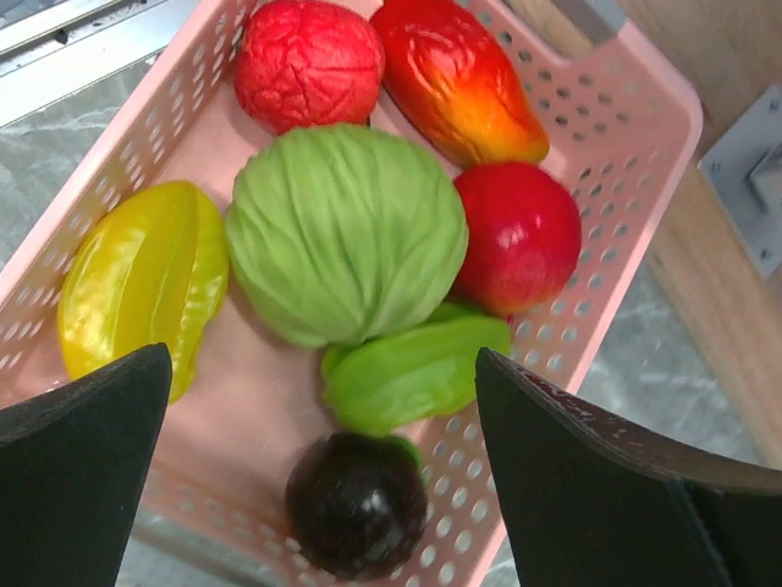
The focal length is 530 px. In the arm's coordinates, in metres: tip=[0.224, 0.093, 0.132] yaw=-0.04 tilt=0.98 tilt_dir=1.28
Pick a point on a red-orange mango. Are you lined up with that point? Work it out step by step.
Red-orange mango: pixel (457, 80)
Going straight down, the gripper lands at: (248, 341)
Offset right in the picture ≈ 0.088 m
Offset up in the picture ≈ 0.126 m
Picture right, in the arm's axes = (cos(yaw), sin(yaw)) = (cos(-0.04), sin(-0.04)) = (0.999, -0.040)
Picture up, in the arm's axes = (-sin(yaw), cos(yaw)) = (0.040, 0.999)
Move = offset right · picture right + offset up · picture up = 0.088 · (0.999, -0.040) + 0.126 · (0.040, 0.999) = (0.093, 0.122) m
Target = tip + move = (0.224, 0.093) + (0.093, 0.122) = (0.317, 0.215) m
Length of the move = √(0.093² + 0.122²) = 0.153 m
Lined up (within 0.02 m)? 0.153 ≥ 0.02, so no
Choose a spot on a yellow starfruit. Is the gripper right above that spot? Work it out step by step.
Yellow starfruit: pixel (141, 284)
Going straight down, the gripper lands at: (248, 341)
Offset right in the picture ≈ -0.049 m
Offset up in the picture ≈ 0.024 m
Picture right, in the arm's axes = (cos(yaw), sin(yaw)) = (cos(-0.04), sin(-0.04)) = (0.999, -0.040)
Picture up, in the arm's axes = (-sin(yaw), cos(yaw)) = (0.040, 0.999)
Move = offset right · picture right + offset up · picture up = -0.049 · (0.999, -0.040) + 0.024 · (0.040, 0.999) = (-0.048, 0.026) m
Target = tip + move = (0.224, 0.093) + (-0.048, 0.026) = (0.176, 0.119) m
Length of the move = √((-0.048)² + 0.026²) = 0.055 m
Lined up (within 0.02 m)? 0.055 ≥ 0.02, so no
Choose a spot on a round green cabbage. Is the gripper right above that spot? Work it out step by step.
Round green cabbage: pixel (346, 234)
Going straight down, the gripper lands at: (248, 341)
Offset right in the picture ≈ 0.017 m
Offset up in the picture ≈ 0.041 m
Picture right, in the arm's axes = (cos(yaw), sin(yaw)) = (cos(-0.04), sin(-0.04)) = (0.999, -0.040)
Picture up, in the arm's axes = (-sin(yaw), cos(yaw)) = (0.040, 0.999)
Move = offset right · picture right + offset up · picture up = 0.017 · (0.999, -0.040) + 0.041 · (0.040, 0.999) = (0.019, 0.040) m
Target = tip + move = (0.224, 0.093) + (0.019, 0.040) = (0.243, 0.133) m
Length of the move = √(0.019² + 0.040²) = 0.044 m
Lined up (within 0.02 m)? 0.044 ≥ 0.02, so no
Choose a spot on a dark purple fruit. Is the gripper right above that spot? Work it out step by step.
Dark purple fruit: pixel (358, 502)
Going straight down, the gripper lands at: (248, 341)
Offset right in the picture ≈ 0.039 m
Offset up in the picture ≈ -0.066 m
Picture right, in the arm's axes = (cos(yaw), sin(yaw)) = (cos(-0.04), sin(-0.04)) = (0.999, -0.040)
Picture up, in the arm's axes = (-sin(yaw), cos(yaw)) = (0.040, 0.999)
Move = offset right · picture right + offset up · picture up = 0.039 · (0.999, -0.040) + (-0.066) · (0.040, 0.999) = (0.036, -0.067) m
Target = tip + move = (0.224, 0.093) + (0.036, -0.067) = (0.260, 0.026) m
Length of the move = √(0.036² + (-0.067)²) = 0.076 m
Lined up (within 0.02 m)? 0.076 ≥ 0.02, so no
